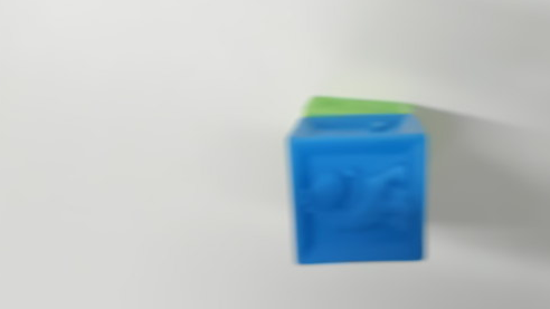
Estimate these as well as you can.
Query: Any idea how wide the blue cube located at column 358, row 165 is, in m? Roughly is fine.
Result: ~0.05m
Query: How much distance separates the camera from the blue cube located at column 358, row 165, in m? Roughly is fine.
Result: ~0.22m
